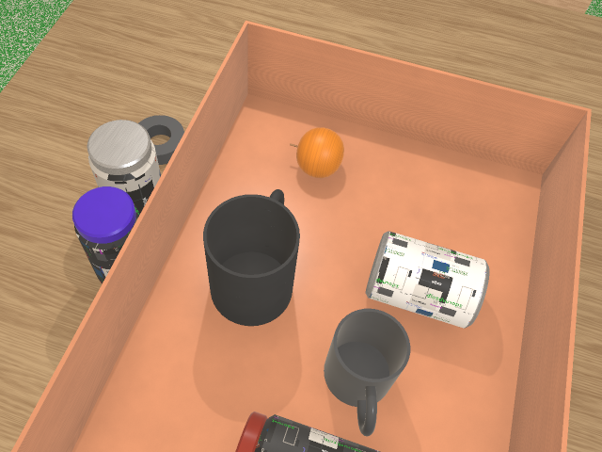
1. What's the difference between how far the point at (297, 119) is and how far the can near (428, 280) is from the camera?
About 18.8 centimetres.
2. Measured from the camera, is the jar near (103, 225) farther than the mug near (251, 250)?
no
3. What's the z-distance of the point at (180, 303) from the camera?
Estimated at 63.2 centimetres.
